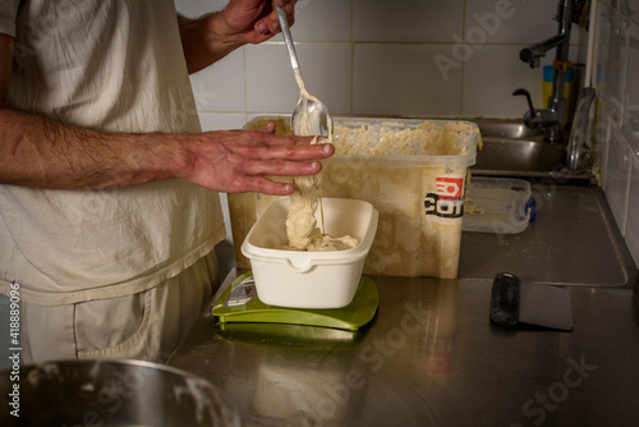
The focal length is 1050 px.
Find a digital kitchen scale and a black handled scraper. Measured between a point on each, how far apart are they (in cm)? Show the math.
Digital kitchen scale: at (265, 313), depth ≈ 137.1 cm
Black handled scraper: at (529, 303), depth ≈ 140.9 cm
Gap in the image plane ≈ 35.4 cm
Depth gap = 140.9 - 137.1 = 3.8 cm
Total distance = √(gap in the image plane² + depth gap²) = √(35.4² + 3.8²) = 35.6 cm
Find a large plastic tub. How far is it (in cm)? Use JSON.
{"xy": [392, 188], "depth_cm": 149.0}
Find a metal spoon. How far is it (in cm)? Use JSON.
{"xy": [307, 102], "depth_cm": 140.3}
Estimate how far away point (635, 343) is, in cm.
134.0
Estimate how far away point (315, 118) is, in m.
1.41
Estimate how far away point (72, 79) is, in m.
1.36
